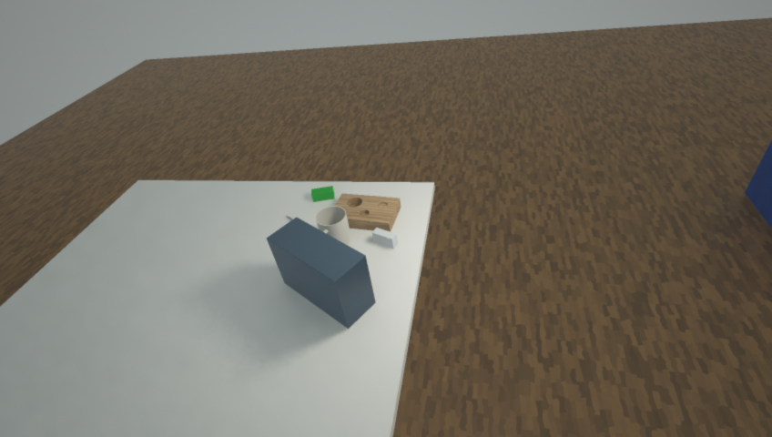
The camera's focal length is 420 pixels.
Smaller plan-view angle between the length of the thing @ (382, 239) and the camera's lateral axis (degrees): 32
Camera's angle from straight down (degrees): 51
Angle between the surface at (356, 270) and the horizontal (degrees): 89
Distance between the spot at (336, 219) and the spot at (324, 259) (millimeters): 284
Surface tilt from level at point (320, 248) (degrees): 0
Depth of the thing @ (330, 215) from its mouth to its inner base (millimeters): 86
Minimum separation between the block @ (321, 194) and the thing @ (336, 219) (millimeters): 157
